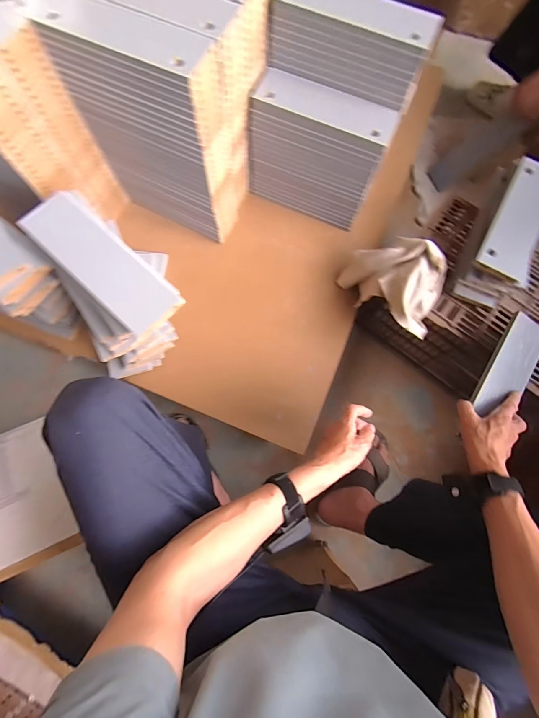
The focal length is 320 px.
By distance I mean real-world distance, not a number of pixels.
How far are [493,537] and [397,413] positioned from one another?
0.415m

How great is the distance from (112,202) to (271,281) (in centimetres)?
42.0

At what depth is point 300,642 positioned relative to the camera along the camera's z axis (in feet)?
0.977

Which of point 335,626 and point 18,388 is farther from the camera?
point 18,388

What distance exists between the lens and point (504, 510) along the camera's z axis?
430mm

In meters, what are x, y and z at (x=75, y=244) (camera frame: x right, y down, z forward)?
(-0.283, -0.168, 0.472)

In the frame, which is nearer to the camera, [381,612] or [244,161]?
[381,612]

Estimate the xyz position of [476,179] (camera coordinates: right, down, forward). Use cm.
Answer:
(65.7, -57.1, 102.6)

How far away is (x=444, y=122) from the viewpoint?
3.536 ft

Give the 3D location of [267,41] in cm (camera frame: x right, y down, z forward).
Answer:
(-0.4, -56.2, 57.3)

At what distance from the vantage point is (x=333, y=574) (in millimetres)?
584

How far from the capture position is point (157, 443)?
39.7 centimetres

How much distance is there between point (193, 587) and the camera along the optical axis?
1.057 feet

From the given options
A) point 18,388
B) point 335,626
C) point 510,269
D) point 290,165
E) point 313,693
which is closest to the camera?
point 313,693

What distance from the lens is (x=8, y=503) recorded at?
1.874 ft

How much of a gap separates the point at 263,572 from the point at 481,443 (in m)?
0.382

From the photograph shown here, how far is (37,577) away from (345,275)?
1.022 metres

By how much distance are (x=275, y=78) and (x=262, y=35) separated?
62mm

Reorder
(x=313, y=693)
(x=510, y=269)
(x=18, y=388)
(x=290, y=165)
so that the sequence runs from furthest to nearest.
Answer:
(x=18, y=388)
(x=290, y=165)
(x=510, y=269)
(x=313, y=693)

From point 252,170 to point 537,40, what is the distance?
32.37 inches

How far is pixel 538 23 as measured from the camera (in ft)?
2.697

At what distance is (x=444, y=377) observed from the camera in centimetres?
82.2

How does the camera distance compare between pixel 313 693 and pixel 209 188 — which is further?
pixel 209 188
